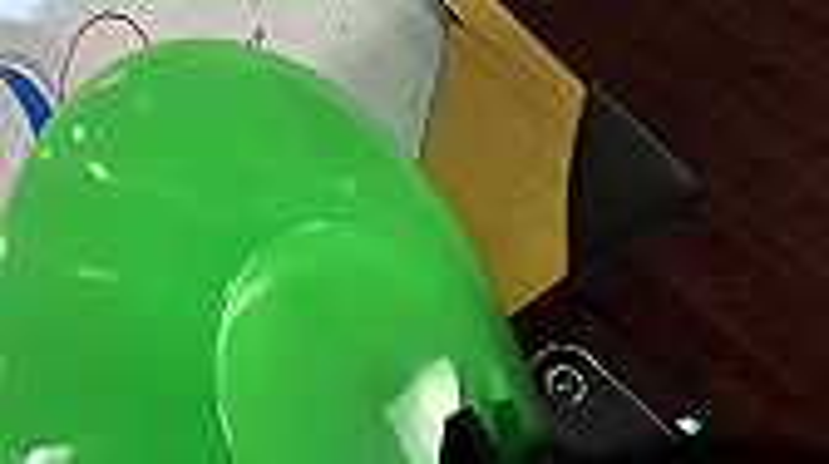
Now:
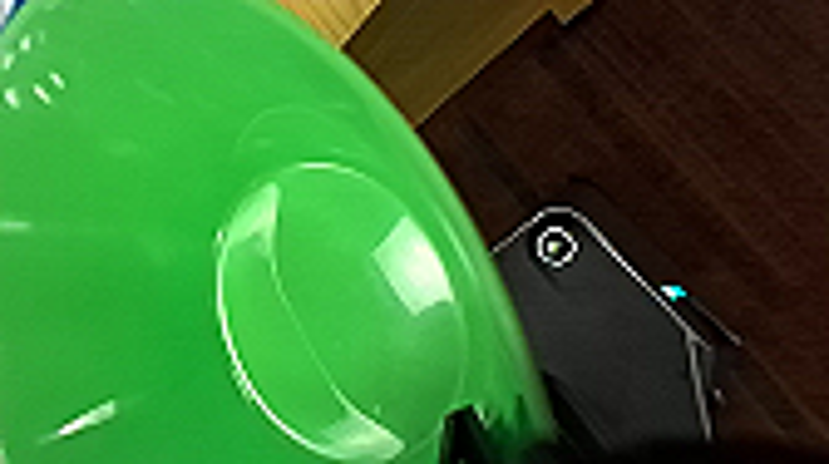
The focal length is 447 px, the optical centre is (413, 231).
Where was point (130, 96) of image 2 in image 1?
out of view
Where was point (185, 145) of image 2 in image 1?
out of view
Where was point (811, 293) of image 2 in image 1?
[818, 400]
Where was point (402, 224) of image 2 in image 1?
out of view
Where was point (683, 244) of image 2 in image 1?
[684, 353]
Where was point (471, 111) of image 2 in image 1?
hidden
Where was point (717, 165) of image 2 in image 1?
[706, 276]
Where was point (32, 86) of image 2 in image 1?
out of view
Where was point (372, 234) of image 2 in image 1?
out of view
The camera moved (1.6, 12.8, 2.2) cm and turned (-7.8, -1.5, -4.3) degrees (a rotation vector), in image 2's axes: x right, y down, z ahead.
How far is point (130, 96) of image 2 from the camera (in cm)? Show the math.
In image 1: out of view, so can't triangulate
Depth ≈ 13.4 cm
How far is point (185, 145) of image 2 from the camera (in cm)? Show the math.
In image 1: out of view, so can't triangulate
Depth ≈ 14.4 cm
